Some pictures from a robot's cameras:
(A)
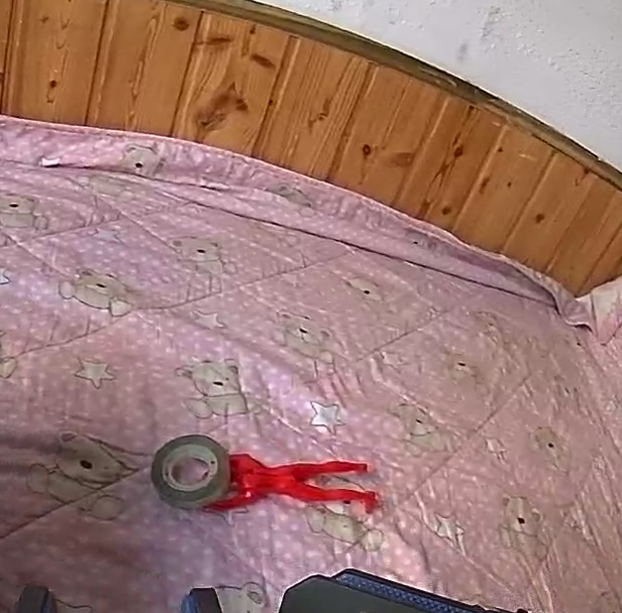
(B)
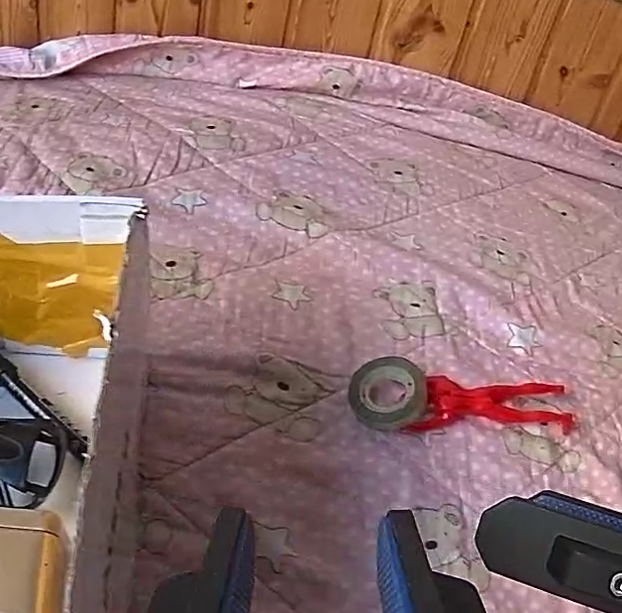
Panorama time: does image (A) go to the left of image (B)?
no

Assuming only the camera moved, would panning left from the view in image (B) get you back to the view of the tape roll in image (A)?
no

